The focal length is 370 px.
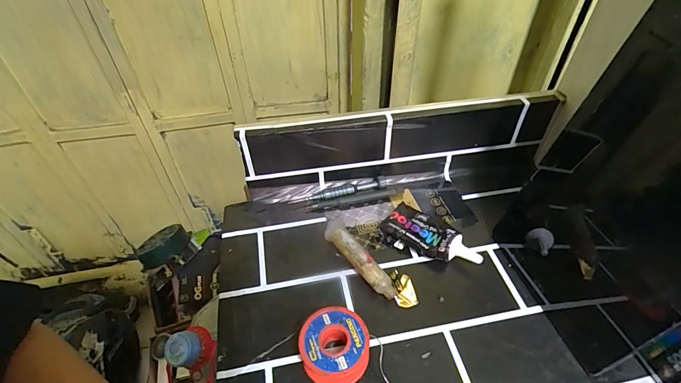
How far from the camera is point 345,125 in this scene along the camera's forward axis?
37.7cm

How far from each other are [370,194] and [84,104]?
0.81 metres

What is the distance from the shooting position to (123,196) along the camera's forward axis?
1084 mm

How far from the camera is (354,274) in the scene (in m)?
0.35

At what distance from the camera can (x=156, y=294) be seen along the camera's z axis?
1066 millimetres

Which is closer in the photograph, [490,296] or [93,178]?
[490,296]

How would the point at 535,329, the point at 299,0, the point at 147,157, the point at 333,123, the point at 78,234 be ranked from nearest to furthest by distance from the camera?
the point at 535,329
the point at 333,123
the point at 299,0
the point at 147,157
the point at 78,234

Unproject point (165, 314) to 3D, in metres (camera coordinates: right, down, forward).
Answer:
(-0.514, 0.363, 1.077)

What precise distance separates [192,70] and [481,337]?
2.782 feet

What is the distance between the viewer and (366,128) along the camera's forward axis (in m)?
0.38

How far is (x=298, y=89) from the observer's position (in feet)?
3.12

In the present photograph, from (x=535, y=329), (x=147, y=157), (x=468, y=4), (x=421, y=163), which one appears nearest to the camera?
(x=535, y=329)

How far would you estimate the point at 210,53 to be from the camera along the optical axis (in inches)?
33.90

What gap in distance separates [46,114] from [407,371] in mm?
1003

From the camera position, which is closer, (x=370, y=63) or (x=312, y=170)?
(x=312, y=170)

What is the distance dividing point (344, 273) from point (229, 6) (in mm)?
716

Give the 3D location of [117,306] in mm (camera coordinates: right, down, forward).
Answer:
(-636, 328, 1041)

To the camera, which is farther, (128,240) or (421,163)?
(128,240)

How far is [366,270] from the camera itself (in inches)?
13.22

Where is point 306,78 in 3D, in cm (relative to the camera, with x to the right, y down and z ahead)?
(-8.7, -29.2, 94.4)

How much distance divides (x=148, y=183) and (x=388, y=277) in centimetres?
95.2

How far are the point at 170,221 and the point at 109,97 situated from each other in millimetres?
445

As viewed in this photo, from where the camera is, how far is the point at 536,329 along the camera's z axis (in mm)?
312
